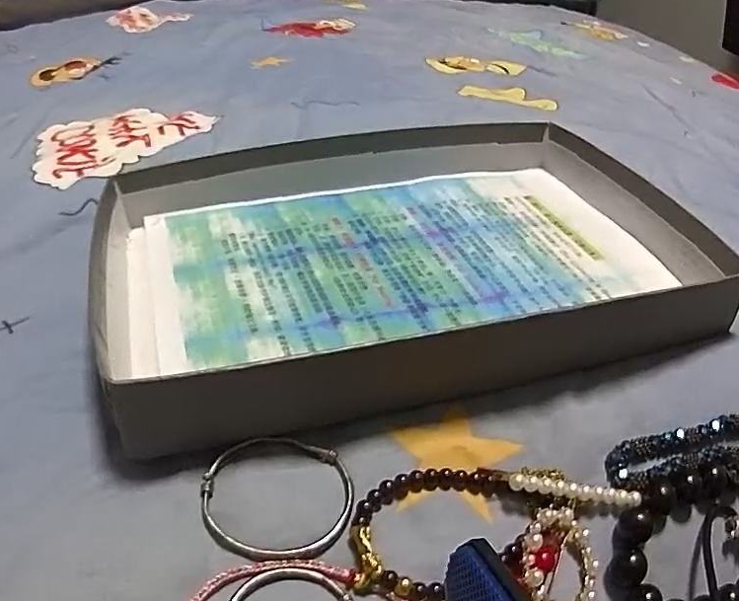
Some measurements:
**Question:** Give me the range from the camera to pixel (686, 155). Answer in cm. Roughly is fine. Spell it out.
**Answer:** Fifty centimetres

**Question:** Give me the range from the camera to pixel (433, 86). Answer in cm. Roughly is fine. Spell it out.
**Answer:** Fifty-eight centimetres

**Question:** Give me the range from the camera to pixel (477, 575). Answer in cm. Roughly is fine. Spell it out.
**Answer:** Ten centimetres

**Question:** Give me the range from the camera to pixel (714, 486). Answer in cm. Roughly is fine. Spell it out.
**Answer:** Twenty-one centimetres

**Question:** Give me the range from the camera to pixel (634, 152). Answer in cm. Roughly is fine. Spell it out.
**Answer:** Forty-eight centimetres

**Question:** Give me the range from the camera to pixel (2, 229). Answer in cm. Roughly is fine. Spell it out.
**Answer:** Thirty-three centimetres

